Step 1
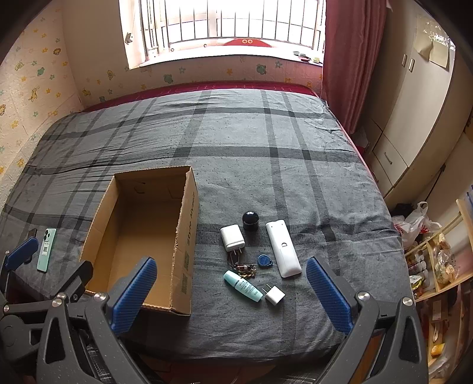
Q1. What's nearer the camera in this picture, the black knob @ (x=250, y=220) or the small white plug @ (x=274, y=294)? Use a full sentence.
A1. Between the black knob @ (x=250, y=220) and the small white plug @ (x=274, y=294), the one closer to the camera is the small white plug.

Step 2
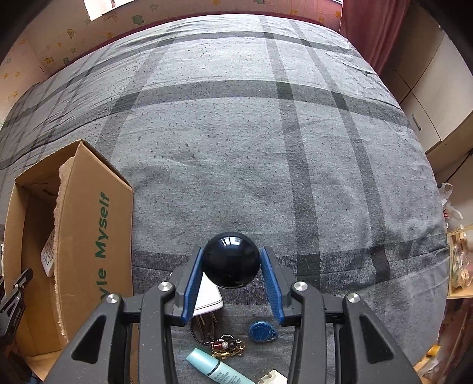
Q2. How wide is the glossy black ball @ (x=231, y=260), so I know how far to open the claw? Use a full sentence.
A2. A gripper closing on the glossy black ball @ (x=231, y=260) needs an opening of about 0.035 meters.

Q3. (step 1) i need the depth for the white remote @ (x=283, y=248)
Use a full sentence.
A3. The camera is separated from the white remote @ (x=283, y=248) by 0.372 meters.

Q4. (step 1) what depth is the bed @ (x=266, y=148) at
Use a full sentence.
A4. The distance between the lens and the bed @ (x=266, y=148) is 0.591 meters.

